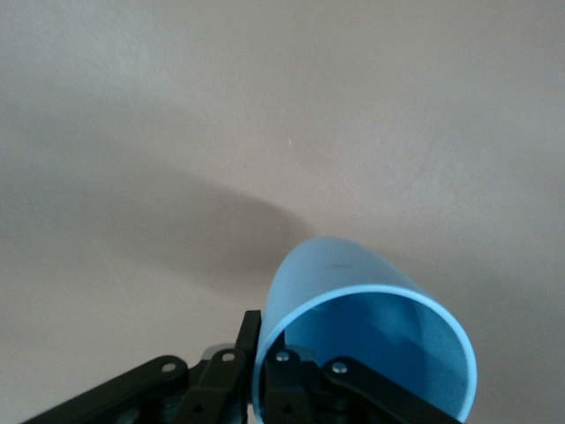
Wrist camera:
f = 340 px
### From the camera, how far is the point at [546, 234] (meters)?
0.267

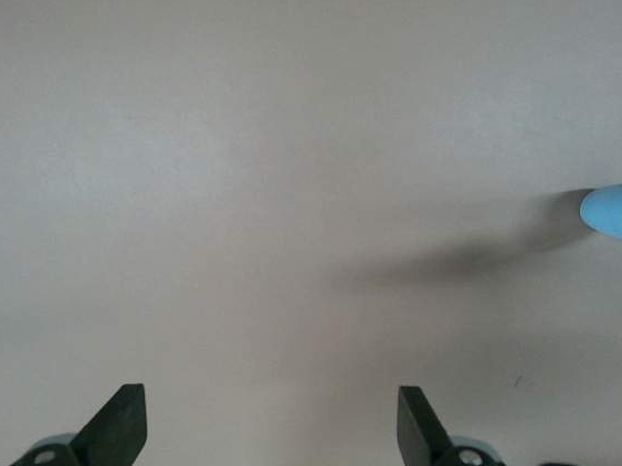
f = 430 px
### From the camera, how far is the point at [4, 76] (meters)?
0.559

